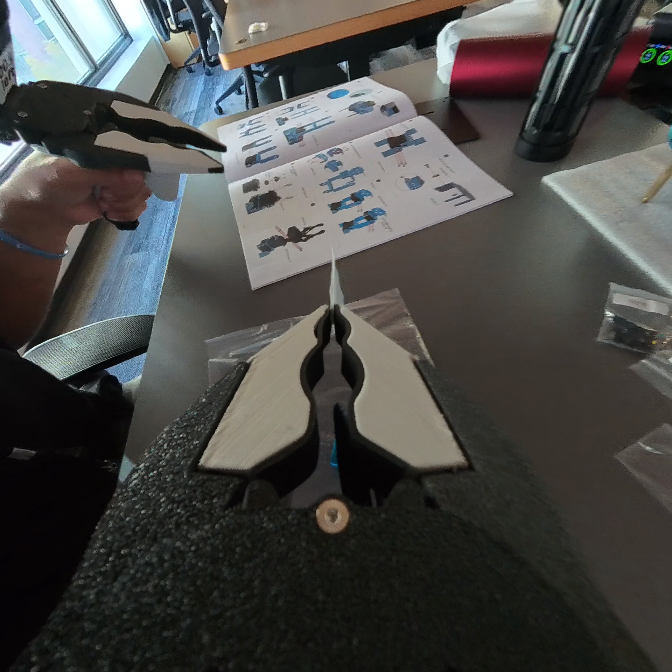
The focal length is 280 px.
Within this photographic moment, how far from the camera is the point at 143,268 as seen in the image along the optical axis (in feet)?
5.204

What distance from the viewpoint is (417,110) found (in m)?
0.416

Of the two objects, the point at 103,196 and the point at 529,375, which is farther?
the point at 103,196

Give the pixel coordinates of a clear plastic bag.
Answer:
(334, 280)

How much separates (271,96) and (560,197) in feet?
4.929

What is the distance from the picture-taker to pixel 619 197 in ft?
0.856

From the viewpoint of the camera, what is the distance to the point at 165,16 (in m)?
2.954

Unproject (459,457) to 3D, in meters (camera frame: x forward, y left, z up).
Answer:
(0.065, -0.029, -0.028)

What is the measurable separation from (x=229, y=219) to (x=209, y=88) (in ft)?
12.342

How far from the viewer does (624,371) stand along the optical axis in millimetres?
187

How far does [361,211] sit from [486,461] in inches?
12.01

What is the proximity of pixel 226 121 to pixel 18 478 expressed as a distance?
582 mm

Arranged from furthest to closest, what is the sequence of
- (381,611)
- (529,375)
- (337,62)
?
(337,62), (529,375), (381,611)

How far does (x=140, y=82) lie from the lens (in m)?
2.800

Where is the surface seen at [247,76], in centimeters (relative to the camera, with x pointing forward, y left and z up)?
(114.0, 35.7, 105.0)

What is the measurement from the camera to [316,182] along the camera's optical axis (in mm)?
358

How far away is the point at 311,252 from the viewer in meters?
0.297

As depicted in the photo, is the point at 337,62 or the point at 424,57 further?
the point at 424,57
